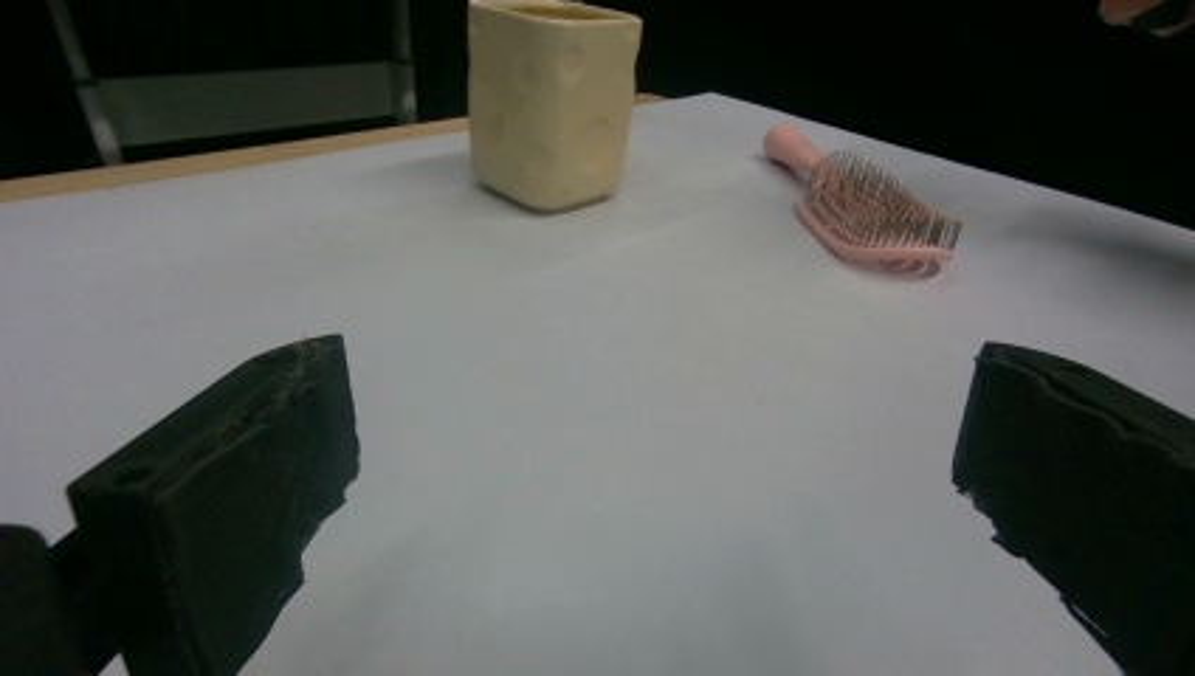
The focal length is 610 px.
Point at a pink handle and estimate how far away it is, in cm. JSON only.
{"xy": [790, 147], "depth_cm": 48.5}
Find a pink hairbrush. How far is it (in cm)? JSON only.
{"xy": [872, 223], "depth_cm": 37.9}
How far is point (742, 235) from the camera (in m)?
0.387
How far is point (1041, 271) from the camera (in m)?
0.385
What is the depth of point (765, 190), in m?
0.461
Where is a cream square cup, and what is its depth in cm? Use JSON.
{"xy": [553, 49], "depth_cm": 32.2}
